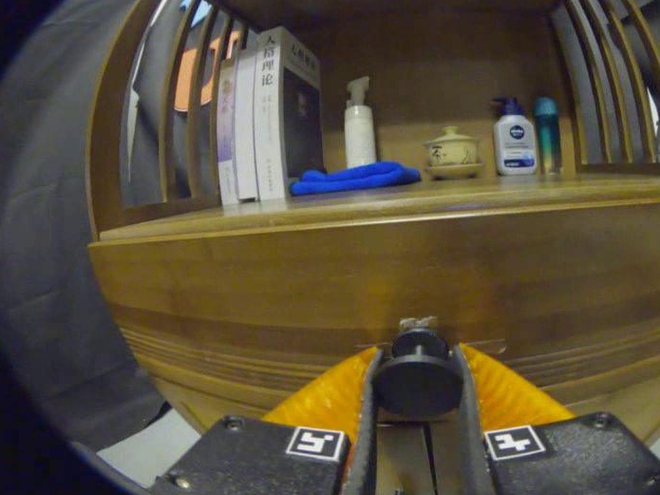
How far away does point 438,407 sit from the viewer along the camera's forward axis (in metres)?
0.10

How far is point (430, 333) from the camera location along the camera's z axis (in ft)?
0.40

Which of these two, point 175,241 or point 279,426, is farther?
point 175,241

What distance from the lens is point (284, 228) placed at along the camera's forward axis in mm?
141

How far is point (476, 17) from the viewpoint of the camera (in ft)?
1.10

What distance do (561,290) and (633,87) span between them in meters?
0.31

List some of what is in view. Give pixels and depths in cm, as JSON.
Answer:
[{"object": "white lotion bottle", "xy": [515, 137], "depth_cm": 35.0}, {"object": "white pump bottle", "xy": [359, 124], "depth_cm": 40.8}, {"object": "countertop stand upright books", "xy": [272, 120], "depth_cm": 33.9}, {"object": "small lidded ceramic pot", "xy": [453, 151], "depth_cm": 35.3}, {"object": "folded blue cloth", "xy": [355, 178], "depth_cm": 34.6}, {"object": "round dark knob", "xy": [417, 381], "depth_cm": 10.1}]

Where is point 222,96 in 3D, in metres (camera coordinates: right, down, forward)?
(-0.166, -0.224, 0.353)

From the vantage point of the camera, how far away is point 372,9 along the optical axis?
36.7 cm

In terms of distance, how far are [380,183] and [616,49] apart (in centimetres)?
36.8

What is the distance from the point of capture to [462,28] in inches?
13.83

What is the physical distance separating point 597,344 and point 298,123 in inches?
16.83

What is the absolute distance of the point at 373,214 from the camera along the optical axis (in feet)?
0.43

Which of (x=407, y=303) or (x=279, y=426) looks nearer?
(x=279, y=426)

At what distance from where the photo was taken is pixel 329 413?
0.09m

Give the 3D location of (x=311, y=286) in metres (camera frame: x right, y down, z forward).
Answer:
(-0.009, 0.021, 0.143)

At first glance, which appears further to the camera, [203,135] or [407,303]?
[203,135]

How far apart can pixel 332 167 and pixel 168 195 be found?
278 millimetres
